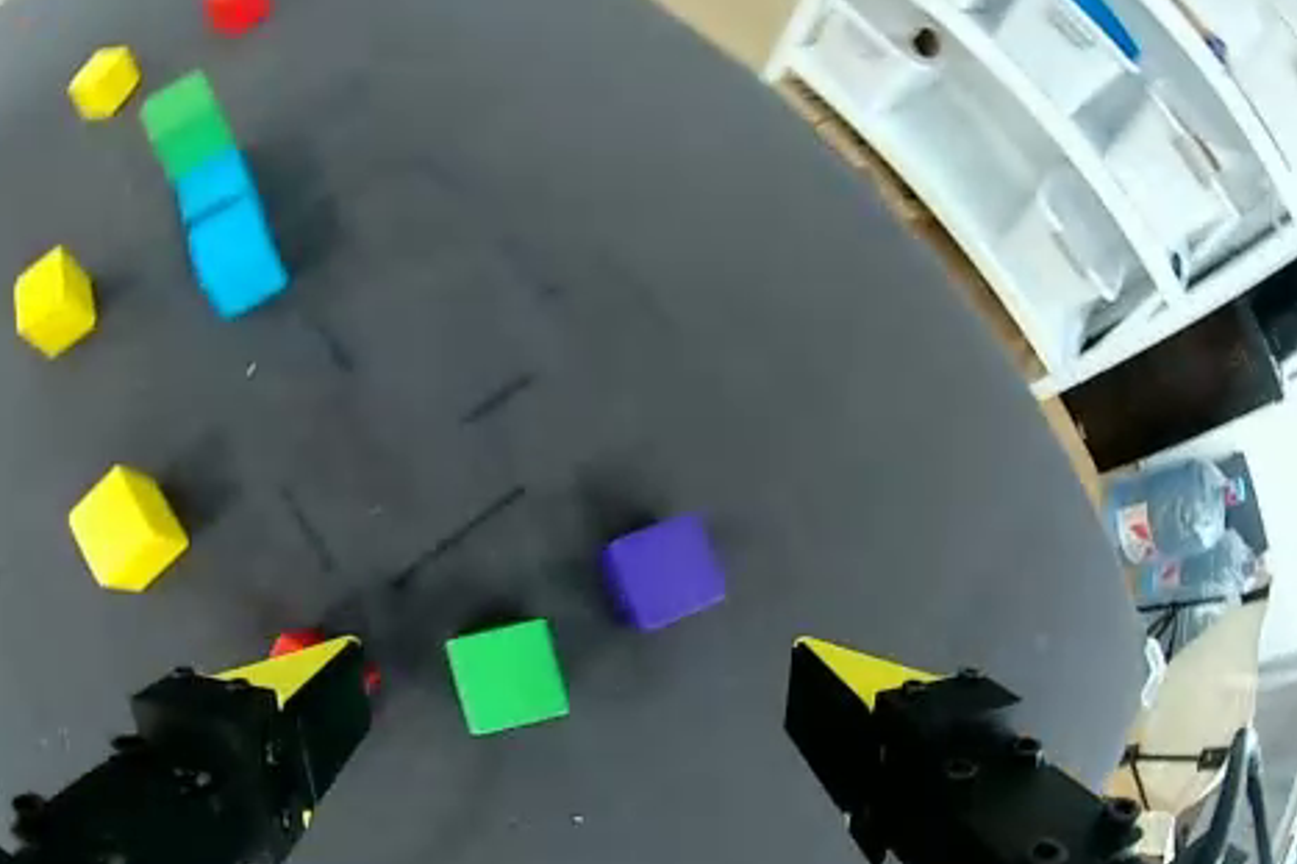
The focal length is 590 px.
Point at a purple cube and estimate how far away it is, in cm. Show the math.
Pixel: (665, 570)
Endpoints: (647, 530), (680, 618)
Size in the image = √((680 - 647)² + (618 - 530)²) = 94 px
True size ≈ 3.0 cm
Depth = focal length × true size / size in the image = 590 × 3.0 / 94 = 18.8 cm
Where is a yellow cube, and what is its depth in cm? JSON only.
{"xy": [126, 529], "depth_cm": 14.8}
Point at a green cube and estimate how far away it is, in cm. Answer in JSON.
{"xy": [504, 668], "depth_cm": 16.2}
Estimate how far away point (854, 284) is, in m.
0.27
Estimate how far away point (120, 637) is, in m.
0.16
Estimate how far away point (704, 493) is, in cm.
22.3
